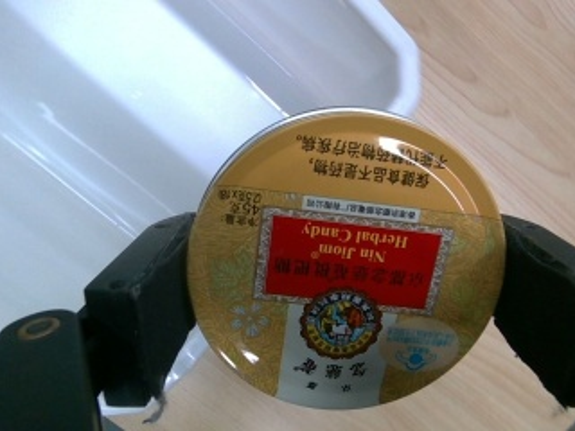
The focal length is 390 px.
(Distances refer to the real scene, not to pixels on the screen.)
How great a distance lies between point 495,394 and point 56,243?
1.092 feet

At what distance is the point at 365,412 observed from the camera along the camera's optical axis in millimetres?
289

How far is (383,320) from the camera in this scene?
3.34 inches

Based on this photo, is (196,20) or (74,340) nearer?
(74,340)

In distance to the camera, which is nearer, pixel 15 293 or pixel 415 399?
pixel 15 293

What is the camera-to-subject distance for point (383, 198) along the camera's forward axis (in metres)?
0.078

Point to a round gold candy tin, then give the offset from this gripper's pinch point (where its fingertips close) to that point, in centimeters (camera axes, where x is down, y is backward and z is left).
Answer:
(345, 261), offset (0.3, 3.0, 0.3)

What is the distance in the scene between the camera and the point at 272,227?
8.1 centimetres

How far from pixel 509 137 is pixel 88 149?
28.1 centimetres

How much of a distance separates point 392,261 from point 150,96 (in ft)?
0.722

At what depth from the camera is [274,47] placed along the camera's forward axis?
0.819ft

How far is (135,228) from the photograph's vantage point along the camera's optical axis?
263 mm

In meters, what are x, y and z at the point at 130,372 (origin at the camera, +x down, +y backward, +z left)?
(0.028, -0.071, 0.028)

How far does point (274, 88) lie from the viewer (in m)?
0.254

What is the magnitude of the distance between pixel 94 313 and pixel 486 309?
0.260 feet

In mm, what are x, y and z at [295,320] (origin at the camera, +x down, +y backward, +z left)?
(23, -86, -2)

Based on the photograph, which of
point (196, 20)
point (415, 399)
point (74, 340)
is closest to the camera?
point (74, 340)

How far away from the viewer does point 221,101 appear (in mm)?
254
